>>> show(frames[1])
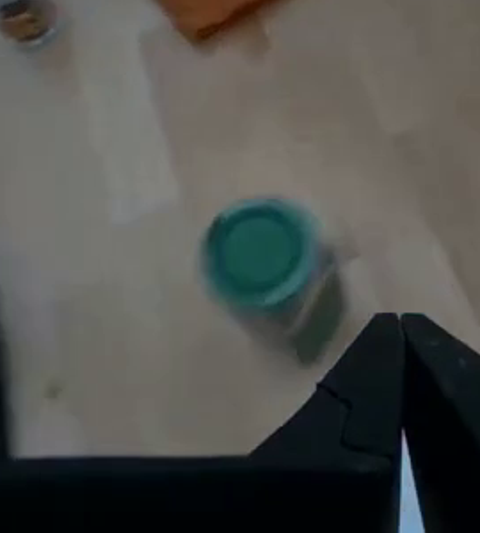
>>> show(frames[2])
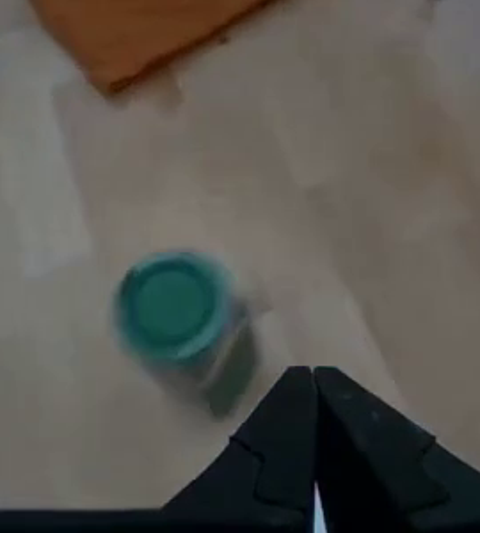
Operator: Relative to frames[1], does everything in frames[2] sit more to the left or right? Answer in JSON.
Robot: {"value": "left"}
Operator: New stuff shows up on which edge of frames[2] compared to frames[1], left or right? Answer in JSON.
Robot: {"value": "right"}
